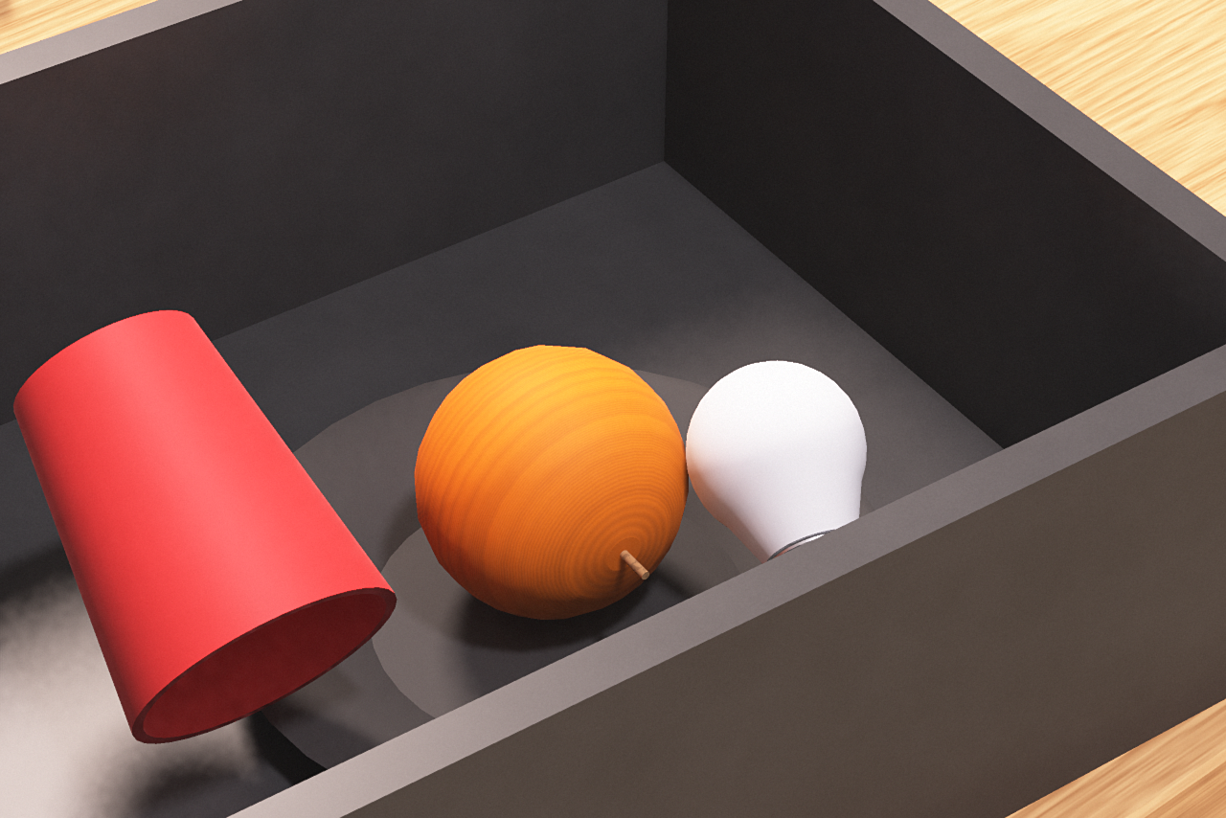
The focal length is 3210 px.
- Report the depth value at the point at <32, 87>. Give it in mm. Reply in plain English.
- The point at <32, 87> has a depth from the camera of 893 mm.
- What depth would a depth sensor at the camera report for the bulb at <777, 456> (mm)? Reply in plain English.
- From where the picture was taken, the bulb at <777, 456> is about 844 mm away.
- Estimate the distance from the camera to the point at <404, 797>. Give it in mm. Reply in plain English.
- The camera sees the point at <404, 797> at a depth of 688 mm.
